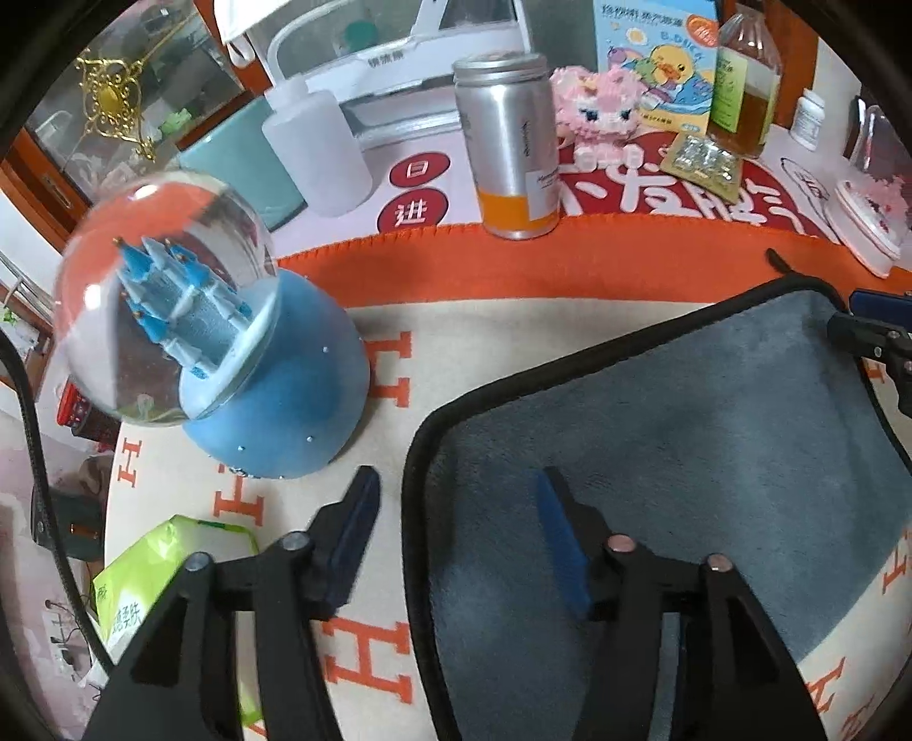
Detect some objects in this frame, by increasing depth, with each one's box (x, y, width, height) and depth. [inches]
1. silver can: [453, 52, 107, 187]; 4.9 in
2. small white bottle: [262, 75, 111, 142]; 7.5 in
3. teal container: [177, 96, 129, 134]; 7.7 in
4. gold foil packet: [660, 133, 83, 71]; 8.0 in

